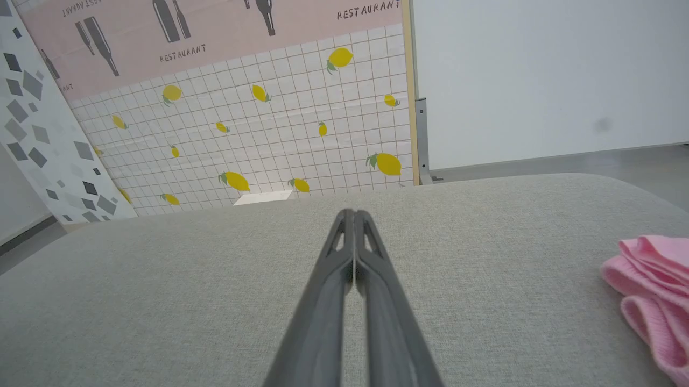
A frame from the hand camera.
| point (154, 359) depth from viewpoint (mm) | 225 |
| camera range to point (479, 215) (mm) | 323 |
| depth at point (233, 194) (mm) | 1073 |
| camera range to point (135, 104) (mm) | 932 |
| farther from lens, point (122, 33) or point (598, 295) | point (122, 33) |
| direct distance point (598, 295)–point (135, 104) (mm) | 1260 |
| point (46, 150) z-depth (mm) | 1082 |
